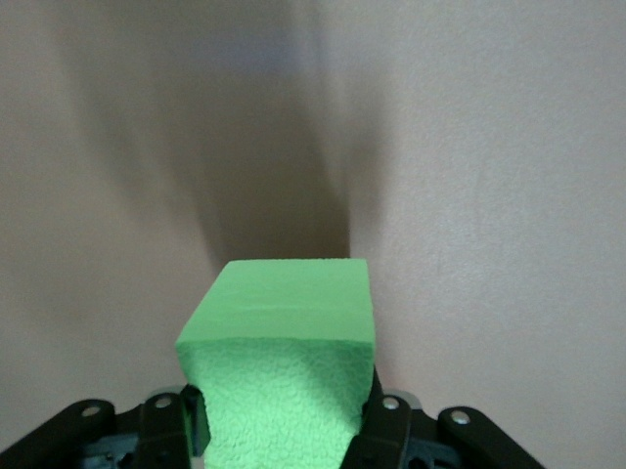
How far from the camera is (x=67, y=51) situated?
168mm

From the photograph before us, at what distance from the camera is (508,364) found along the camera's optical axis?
0.206 metres

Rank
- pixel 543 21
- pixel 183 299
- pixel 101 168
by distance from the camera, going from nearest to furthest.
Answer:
pixel 543 21 < pixel 101 168 < pixel 183 299

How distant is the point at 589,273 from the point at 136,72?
0.755ft

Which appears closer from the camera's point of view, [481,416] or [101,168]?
[481,416]

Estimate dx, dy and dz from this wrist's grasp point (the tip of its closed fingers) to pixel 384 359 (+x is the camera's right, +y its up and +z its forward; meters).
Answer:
(0.049, -0.006, 0.050)

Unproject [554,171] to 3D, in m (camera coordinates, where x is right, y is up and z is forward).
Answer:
(0.104, 0.029, 0.164)

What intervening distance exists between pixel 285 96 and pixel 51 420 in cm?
14.1

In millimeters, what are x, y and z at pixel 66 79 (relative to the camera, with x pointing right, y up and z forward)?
(-115, 73, 173)

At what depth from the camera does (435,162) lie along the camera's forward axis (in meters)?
0.168

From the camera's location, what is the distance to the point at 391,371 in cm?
21.8

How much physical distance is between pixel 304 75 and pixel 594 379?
21.7 centimetres

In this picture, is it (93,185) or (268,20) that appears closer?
(268,20)

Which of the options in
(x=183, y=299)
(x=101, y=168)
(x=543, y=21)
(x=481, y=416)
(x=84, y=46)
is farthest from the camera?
(x=183, y=299)

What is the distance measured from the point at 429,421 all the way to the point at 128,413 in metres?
0.092

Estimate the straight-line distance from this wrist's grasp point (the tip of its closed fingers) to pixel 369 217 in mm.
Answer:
83

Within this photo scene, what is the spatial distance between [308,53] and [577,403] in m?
0.232

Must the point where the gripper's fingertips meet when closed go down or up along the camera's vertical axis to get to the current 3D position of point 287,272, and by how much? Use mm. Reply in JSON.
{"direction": "up", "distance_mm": 49}

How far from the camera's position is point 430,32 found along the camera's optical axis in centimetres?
14.9

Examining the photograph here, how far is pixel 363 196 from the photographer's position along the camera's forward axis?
0.179 m

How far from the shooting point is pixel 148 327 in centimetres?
22.5

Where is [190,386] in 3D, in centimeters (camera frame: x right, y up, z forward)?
(-4.2, -4.9, 12.5)

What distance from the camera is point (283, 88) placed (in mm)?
164

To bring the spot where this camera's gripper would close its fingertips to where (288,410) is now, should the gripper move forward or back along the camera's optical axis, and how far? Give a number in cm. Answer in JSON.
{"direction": "back", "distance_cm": 4.9}

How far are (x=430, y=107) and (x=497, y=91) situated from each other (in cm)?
2.7

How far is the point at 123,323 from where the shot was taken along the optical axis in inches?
8.91

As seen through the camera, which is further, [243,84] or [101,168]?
[101,168]
